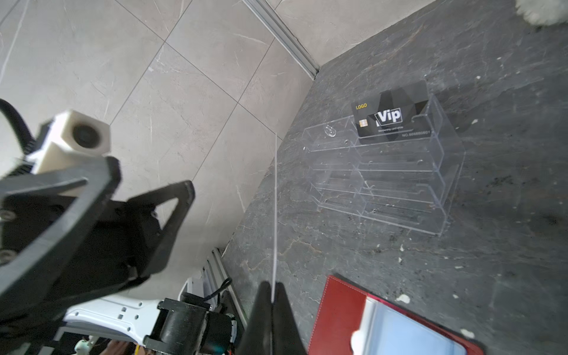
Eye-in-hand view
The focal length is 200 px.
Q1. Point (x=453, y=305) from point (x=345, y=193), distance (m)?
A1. 0.188 metres

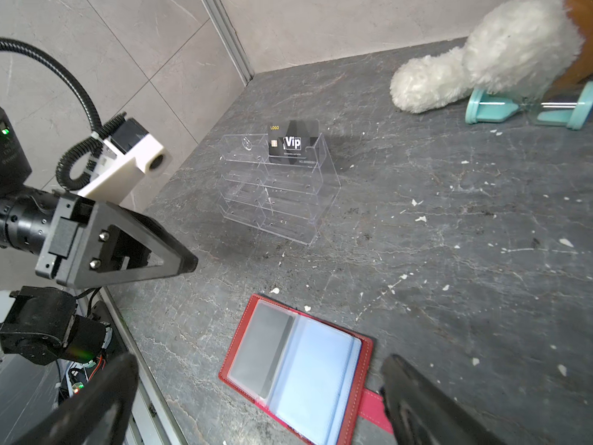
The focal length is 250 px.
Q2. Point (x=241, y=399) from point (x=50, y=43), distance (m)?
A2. 0.732 metres

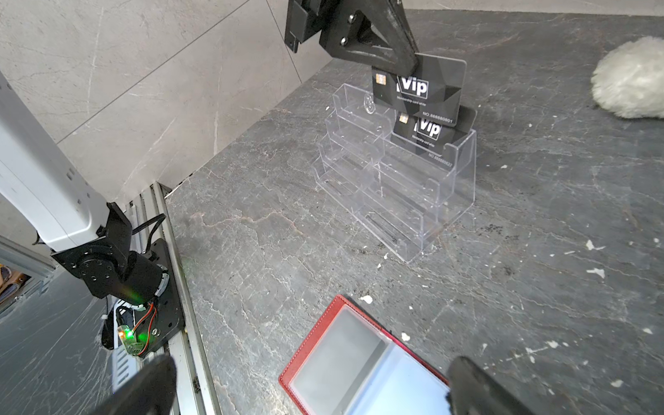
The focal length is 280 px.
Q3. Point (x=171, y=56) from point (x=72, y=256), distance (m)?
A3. 0.434 metres

